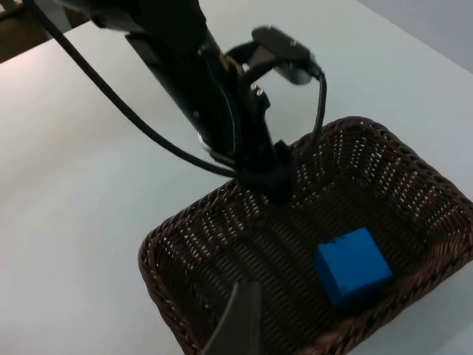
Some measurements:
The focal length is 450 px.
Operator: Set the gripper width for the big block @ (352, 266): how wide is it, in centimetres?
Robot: 6.5 centimetres
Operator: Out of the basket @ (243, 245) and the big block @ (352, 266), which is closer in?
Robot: the big block
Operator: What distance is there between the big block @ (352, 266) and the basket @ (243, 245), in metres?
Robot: 0.125 metres
